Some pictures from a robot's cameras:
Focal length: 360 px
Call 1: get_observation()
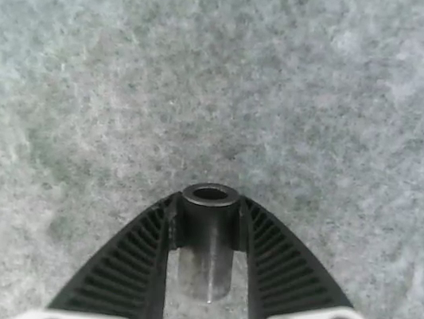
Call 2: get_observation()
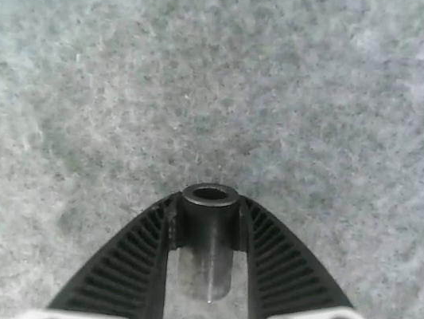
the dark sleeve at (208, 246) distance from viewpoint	11 cm
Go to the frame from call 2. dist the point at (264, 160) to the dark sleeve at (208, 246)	4 cm
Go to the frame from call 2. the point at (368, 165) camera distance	12 cm
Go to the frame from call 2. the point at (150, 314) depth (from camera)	8 cm
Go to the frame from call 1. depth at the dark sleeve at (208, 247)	11 cm
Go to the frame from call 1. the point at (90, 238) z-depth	14 cm
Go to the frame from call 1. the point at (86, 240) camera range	14 cm
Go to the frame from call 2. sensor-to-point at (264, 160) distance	13 cm
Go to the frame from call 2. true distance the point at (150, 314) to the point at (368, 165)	8 cm
